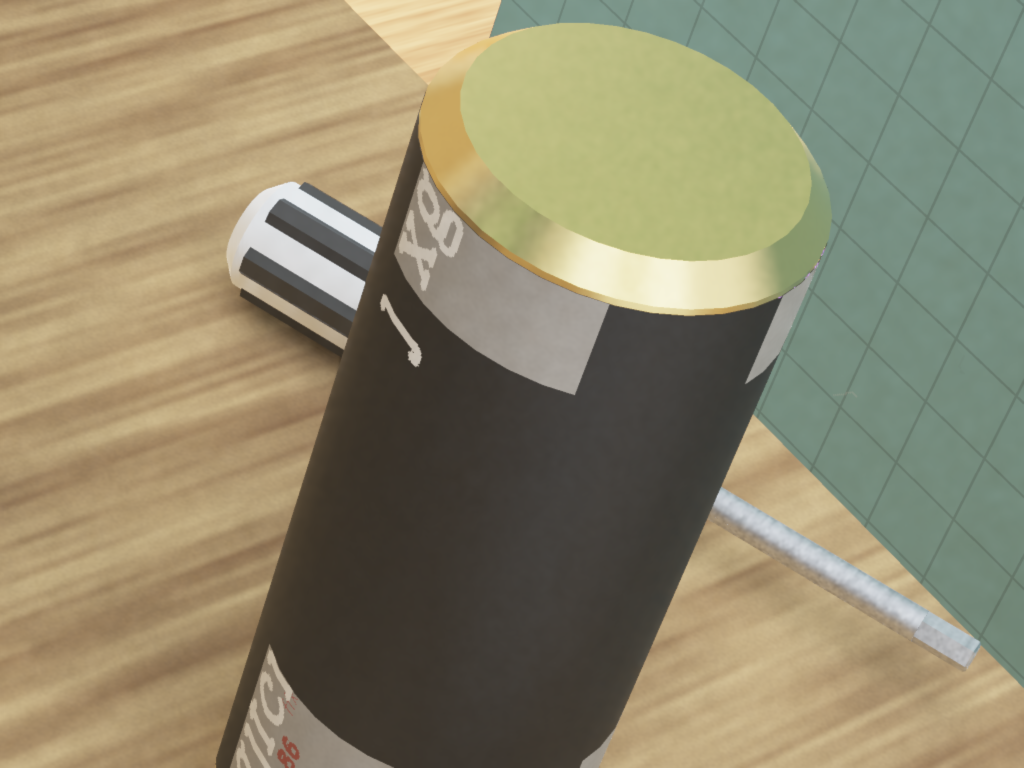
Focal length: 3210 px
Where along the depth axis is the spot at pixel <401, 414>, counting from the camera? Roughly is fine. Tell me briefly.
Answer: That's 40 centimeters.
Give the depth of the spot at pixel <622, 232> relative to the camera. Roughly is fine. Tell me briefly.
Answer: About 38 centimeters from the camera.
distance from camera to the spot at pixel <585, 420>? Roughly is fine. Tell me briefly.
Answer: The depth is 39 centimeters.
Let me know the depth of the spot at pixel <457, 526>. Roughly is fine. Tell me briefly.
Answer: Maybe 41 centimeters.
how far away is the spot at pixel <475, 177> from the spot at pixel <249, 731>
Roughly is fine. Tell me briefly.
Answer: Straight line: 11 centimeters.
